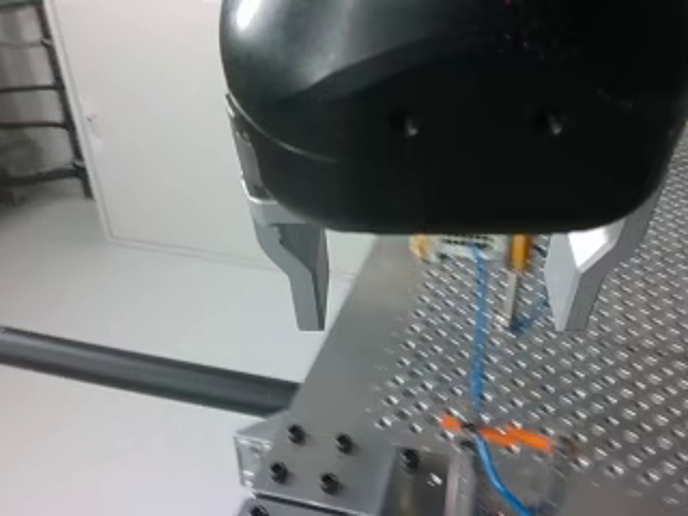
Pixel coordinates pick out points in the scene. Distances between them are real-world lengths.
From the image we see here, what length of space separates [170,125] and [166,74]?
130 mm

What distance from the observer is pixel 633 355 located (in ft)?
1.53

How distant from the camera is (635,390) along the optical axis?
435mm

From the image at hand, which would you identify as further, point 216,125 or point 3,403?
point 216,125

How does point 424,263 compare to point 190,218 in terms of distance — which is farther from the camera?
point 190,218

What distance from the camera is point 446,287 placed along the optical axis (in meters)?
0.54

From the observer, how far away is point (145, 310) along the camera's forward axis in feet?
5.43

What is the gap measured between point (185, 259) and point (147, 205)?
0.18m

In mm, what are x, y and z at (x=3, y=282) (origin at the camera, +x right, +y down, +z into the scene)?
(-879, 65, 1762)

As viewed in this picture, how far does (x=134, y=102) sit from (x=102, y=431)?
79.5 cm

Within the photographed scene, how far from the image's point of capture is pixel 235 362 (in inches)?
58.80

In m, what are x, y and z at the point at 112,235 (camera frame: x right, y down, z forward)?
(-0.654, -0.063, 1.913)

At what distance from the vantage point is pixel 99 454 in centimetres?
129.0

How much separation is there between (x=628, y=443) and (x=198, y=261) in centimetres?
156.5

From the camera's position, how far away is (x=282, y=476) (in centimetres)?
37.6

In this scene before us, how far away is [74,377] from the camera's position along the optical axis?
1.692 feet

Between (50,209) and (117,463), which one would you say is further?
(50,209)
